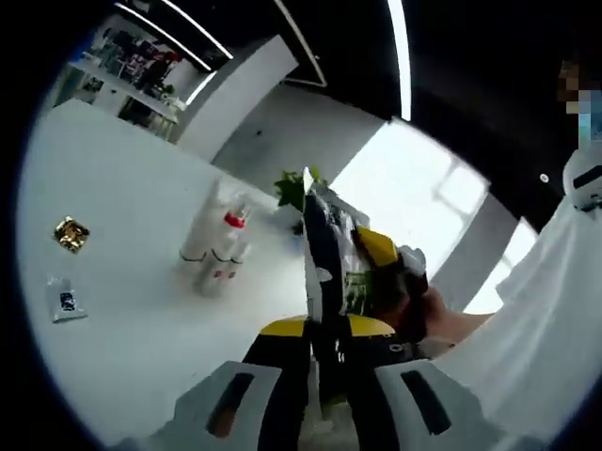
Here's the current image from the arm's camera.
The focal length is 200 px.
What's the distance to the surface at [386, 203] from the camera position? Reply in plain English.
233 centimetres.
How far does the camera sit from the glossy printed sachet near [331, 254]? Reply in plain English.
Close to 12 centimetres.
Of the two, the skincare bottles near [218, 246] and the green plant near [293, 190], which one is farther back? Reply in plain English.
Farther: the green plant
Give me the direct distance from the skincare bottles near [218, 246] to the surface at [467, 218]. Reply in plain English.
Straight line: 261 centimetres.
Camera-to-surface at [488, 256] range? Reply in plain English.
Approximately 177 centimetres.
